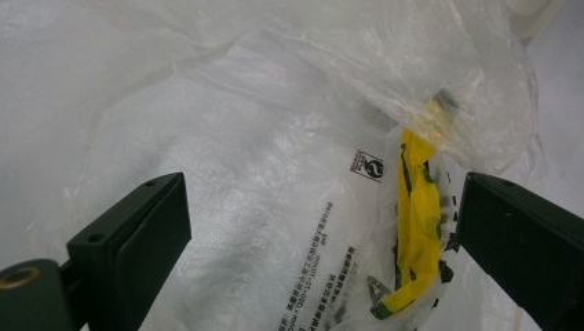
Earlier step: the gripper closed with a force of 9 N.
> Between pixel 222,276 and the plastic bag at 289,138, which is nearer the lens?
pixel 222,276
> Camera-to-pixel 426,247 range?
roughly 13.6 centimetres
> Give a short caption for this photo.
Robot gripper over crumpled translucent plastic
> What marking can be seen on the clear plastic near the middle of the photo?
It has a small dark square logo and lines of dark printed text.
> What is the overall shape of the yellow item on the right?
Long and narrow
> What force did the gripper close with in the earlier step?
The gripper closed with a force of 9 N.
